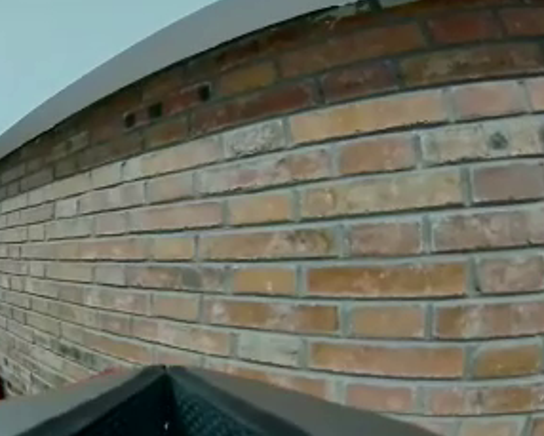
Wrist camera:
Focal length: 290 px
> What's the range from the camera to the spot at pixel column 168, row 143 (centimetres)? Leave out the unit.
52.4
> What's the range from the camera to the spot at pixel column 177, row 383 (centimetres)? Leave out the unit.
9.2
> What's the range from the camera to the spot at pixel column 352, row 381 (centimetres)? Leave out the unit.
41.8
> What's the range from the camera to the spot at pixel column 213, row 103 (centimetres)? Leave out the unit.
49.6
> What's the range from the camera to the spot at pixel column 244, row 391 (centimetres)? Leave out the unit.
9.2
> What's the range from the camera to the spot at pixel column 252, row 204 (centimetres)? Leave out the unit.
47.3
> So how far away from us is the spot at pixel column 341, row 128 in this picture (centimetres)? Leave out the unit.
43.4
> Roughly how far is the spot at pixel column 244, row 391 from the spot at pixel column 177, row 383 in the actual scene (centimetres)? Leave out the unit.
2.4
